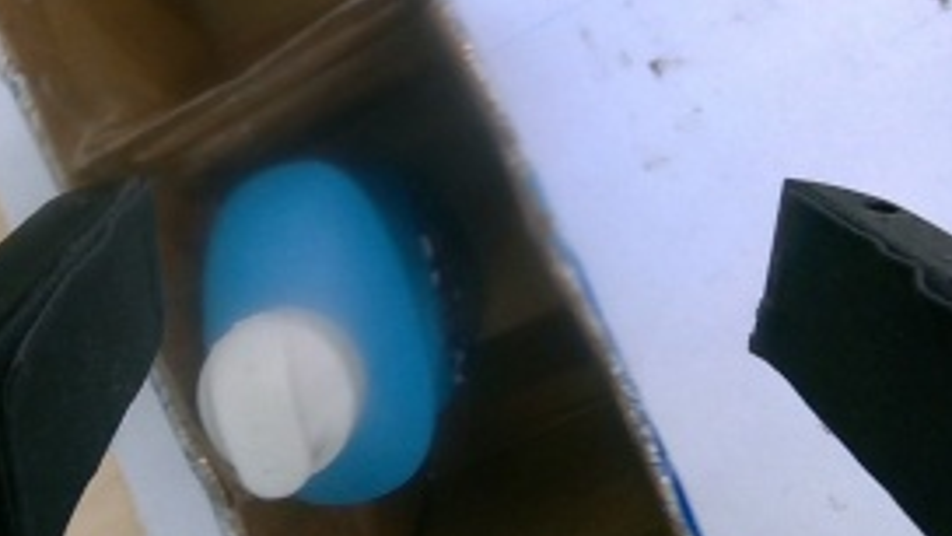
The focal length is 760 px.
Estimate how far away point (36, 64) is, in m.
0.20
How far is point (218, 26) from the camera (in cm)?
34.5
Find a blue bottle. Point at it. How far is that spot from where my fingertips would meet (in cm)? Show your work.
Where the fingertips would meet: pixel (455, 205), depth ≈ 11.2 cm
Blue bottle: pixel (323, 320), depth ≈ 15.7 cm
Ahead = object depth − fingertip depth = 15.7 − 11.2 = 4.5 cm
Right of the fingertips ≈ -2.3 cm
Down from the fingertips ≈ 2.7 cm
Total distance = √(ahead² + right² + down²) = √(4.5² + (-2.3)² + 2.7²) = 5.7 cm
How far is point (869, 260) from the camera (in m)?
0.08
